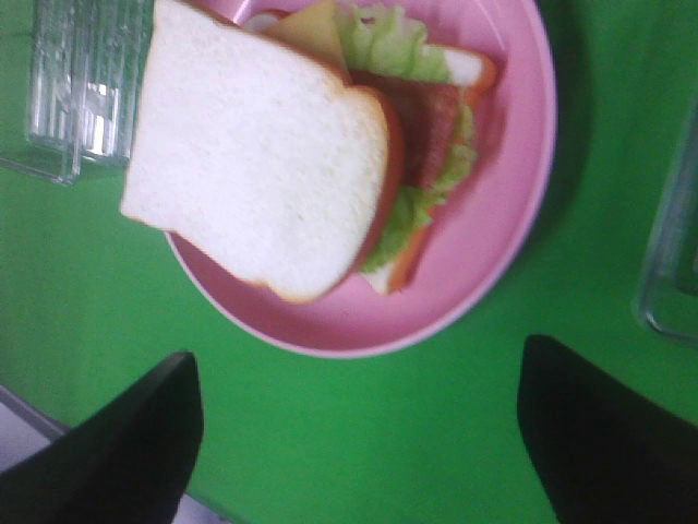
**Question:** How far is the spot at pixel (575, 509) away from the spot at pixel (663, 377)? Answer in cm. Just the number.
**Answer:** 14.1

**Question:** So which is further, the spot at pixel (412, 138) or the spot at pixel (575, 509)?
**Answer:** spot at pixel (412, 138)

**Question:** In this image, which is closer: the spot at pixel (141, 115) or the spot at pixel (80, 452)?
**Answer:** spot at pixel (80, 452)

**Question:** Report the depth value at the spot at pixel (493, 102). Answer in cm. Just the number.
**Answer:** 22.5

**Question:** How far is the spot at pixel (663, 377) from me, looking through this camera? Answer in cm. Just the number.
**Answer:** 21.2

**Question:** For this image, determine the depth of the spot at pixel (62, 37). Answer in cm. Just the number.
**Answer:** 36.6

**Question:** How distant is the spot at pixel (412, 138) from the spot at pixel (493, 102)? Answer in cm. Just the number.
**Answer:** 3.8

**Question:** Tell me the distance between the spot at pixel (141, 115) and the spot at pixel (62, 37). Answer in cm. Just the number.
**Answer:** 16.3

